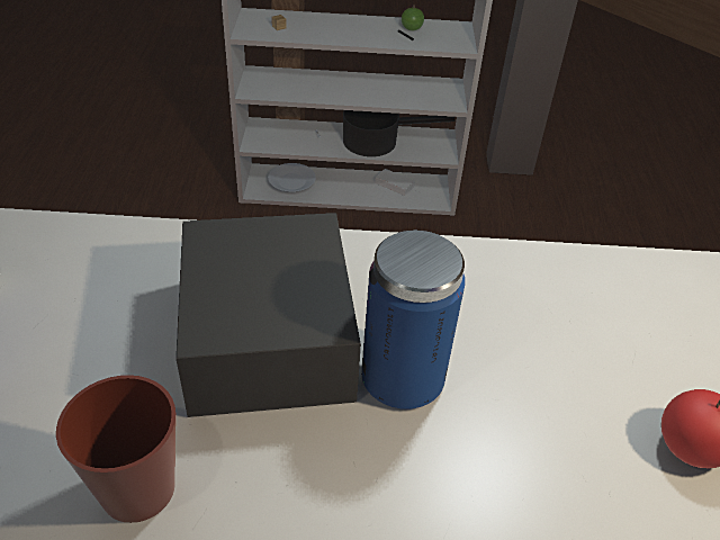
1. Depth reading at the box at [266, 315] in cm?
roughly 62.3 cm
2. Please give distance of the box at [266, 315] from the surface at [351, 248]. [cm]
roughly 21.2 cm
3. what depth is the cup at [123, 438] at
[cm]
roughly 58.7 cm
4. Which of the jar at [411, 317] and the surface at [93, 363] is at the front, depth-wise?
the jar at [411, 317]
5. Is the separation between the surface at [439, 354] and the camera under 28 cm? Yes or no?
no
